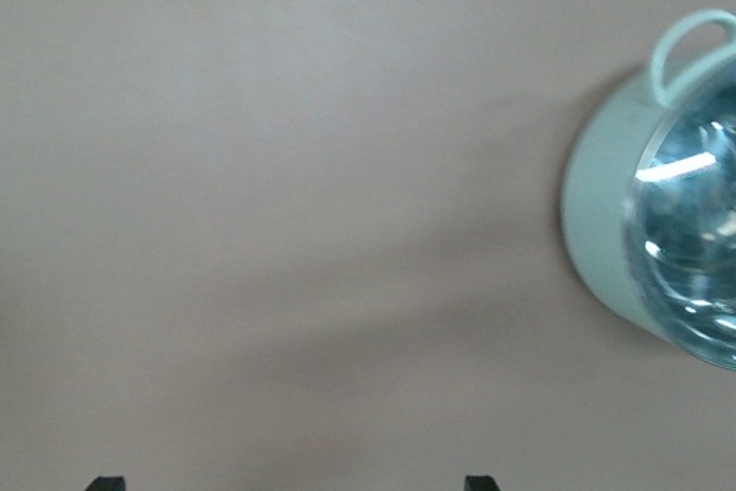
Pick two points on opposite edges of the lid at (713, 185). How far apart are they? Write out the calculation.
Real span ~ 21.1 cm
Endpoints: (713, 73), (713, 363)
Span in pixels = 363 - 73 = 290 px
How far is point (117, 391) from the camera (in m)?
0.57
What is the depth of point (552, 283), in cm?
54.6
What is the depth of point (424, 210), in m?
0.53
